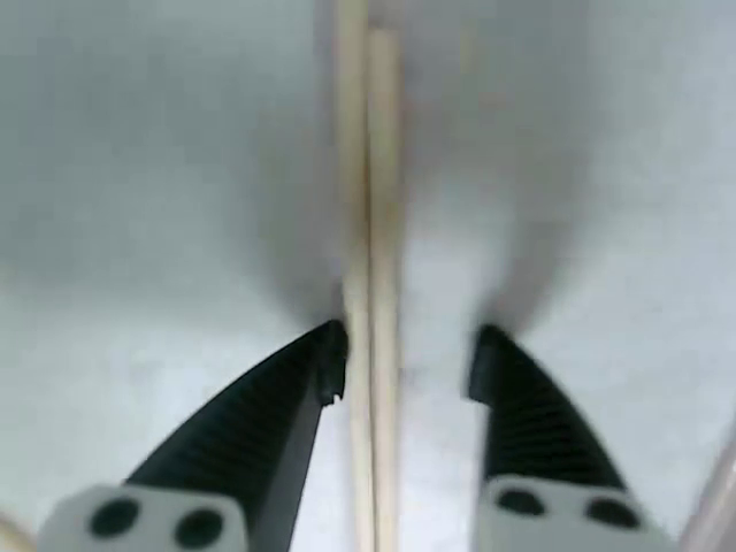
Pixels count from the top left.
**For this image, is the camera closer to point (529, 224) or not, when compared with point (216, 354)? (yes/no)**
yes

**Who is nearer to the camera, point (138, 194) or point (657, 434)?**
point (138, 194)

**How far back from the lens is point (239, 438)?**
9.2 cm

**how far away is point (219, 213) from point (657, 434)**
12.9 cm

**So how far is point (138, 194) from point (239, 438)?**
6.1 cm

**Tell me the distance from the viewpoint to point (219, 213).**
11.9 cm

**Could you work out the distance between point (216, 354) and point (600, 228)?**
10.0 cm

